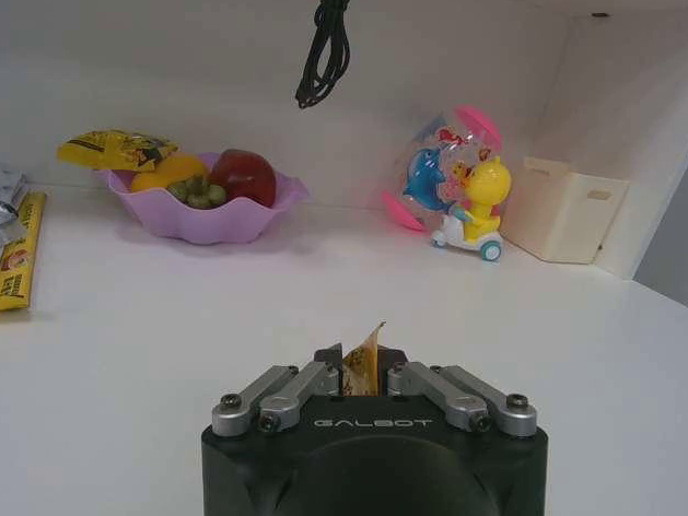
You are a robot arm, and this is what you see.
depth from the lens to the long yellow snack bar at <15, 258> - 0.310m
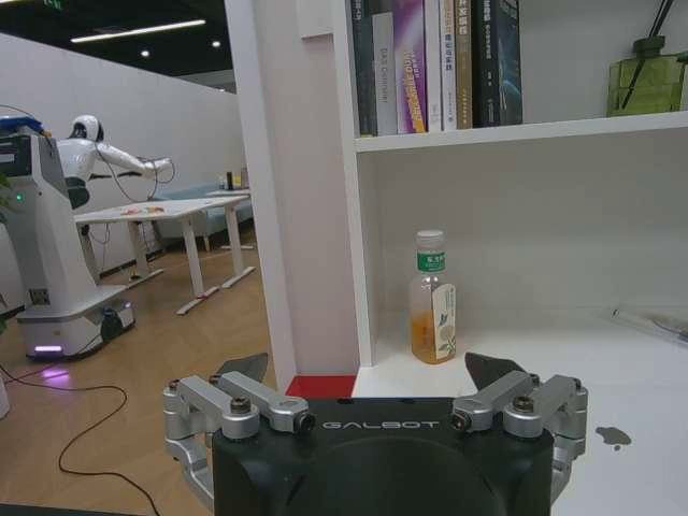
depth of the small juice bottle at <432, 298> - 0.606m
